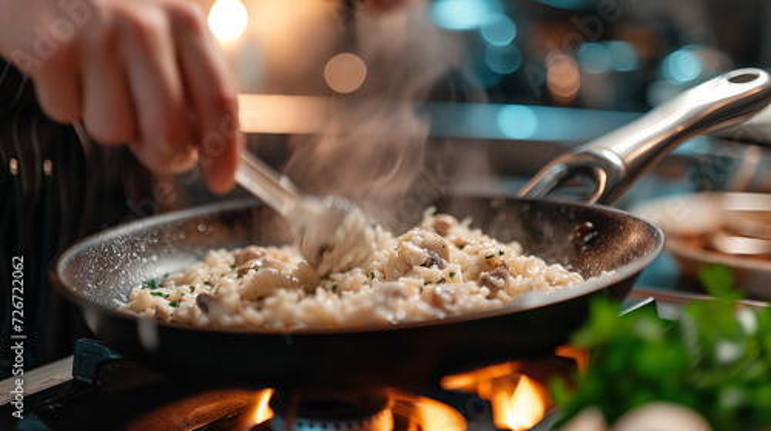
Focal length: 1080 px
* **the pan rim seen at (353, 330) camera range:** 42.1 cm.
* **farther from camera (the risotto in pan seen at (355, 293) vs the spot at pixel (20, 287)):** The spot at pixel (20, 287).
